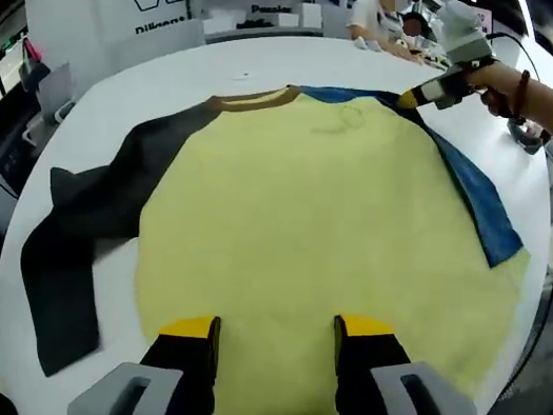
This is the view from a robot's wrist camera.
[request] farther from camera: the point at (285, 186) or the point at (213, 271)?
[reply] The point at (285, 186).
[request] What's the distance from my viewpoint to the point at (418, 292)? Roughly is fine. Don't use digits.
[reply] One hundred twenty-six millimetres.
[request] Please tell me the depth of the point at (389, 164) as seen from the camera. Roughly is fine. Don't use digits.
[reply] Two hundred eight millimetres.
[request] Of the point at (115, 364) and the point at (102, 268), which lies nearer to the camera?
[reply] The point at (115, 364).
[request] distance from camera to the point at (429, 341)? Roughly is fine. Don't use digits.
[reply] One hundred three millimetres.
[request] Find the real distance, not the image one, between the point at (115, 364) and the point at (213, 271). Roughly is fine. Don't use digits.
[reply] One hundred millimetres.
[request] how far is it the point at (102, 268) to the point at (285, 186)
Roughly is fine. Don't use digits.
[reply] One hundred sixty-seven millimetres.
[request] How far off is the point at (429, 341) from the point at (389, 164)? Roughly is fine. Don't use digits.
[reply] One hundred sixty-nine millimetres.
